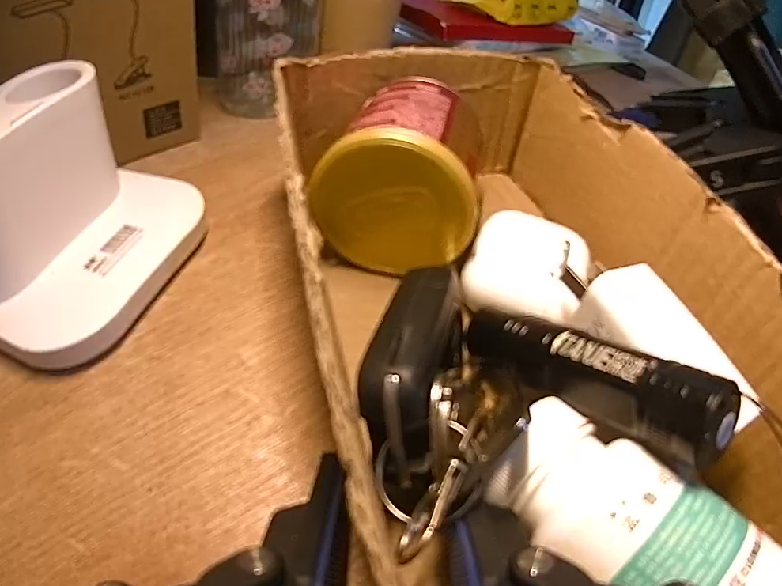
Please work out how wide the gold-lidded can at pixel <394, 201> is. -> Approximately 5.3 centimeters.
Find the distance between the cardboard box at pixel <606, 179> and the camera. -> Its depth is about 16.9 centimeters.
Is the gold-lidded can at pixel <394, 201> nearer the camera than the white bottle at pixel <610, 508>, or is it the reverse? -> The white bottle, by the look of it.
